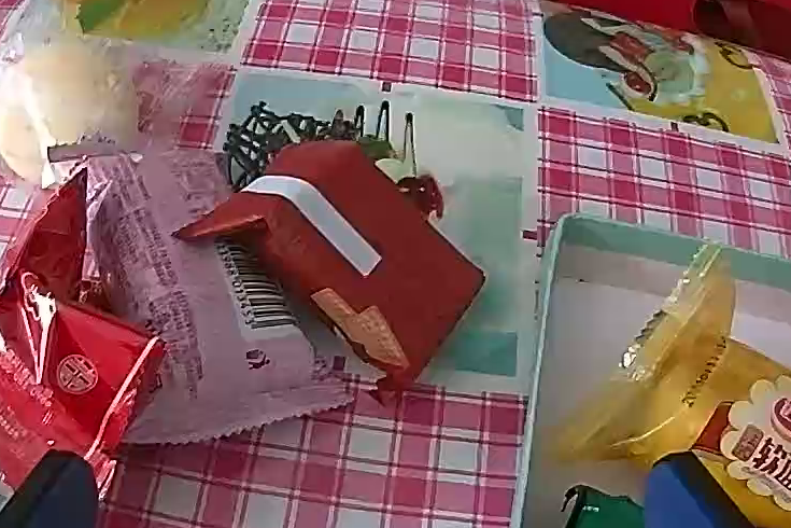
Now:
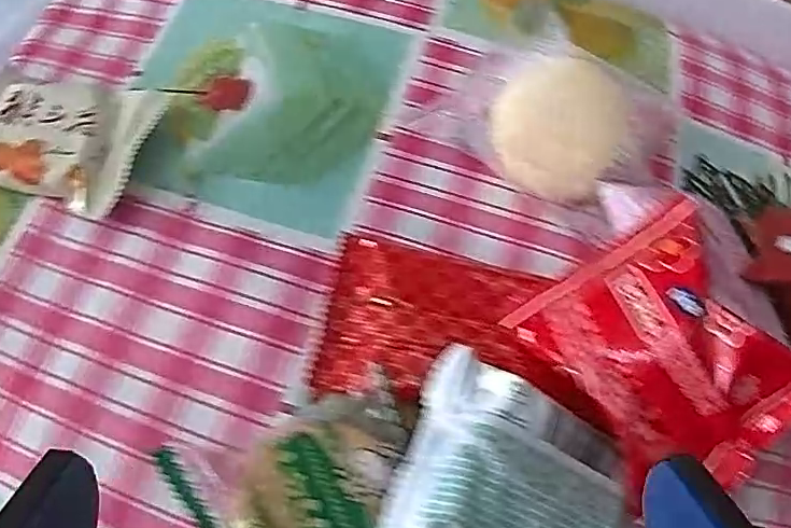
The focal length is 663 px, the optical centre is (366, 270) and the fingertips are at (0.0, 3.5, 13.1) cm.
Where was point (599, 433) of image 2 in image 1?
out of view
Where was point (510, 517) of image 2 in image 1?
out of view
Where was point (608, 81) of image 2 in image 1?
[89, 56]
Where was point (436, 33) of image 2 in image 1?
out of view
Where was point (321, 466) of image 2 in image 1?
out of view
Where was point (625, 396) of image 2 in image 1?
out of view
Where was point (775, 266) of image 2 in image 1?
[227, 214]
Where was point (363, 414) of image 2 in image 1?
out of view
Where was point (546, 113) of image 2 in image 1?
[17, 105]
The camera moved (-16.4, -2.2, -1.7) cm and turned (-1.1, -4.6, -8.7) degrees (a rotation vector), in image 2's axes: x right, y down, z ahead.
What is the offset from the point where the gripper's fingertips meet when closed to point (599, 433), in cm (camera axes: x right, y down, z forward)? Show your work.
Match in image 1: out of view, so can't triangulate
Depth ~ 17.8 cm
Right of the camera ~ 6.7 cm
Down from the camera ~ 4.7 cm
From the fingertips = (right, down, depth) - fingertips = (6.7, 4.7, 17.8) - (0.0, 3.5, 13.1) = (6.7, 1.2, 4.7) cm
Would closing now pinch that exact spot? no
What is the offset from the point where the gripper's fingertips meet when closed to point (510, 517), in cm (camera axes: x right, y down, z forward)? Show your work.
Match in image 1: out of view, so can't triangulate
Depth ~ 15.8 cm
Right of the camera ~ 3.7 cm
Down from the camera ~ 6.3 cm
From the fingertips = (right, down, depth) - fingertips = (3.7, 6.3, 15.8) - (0.0, 3.5, 13.1) = (3.7, 2.8, 2.7) cm
Would closing now pinch that exact spot? no
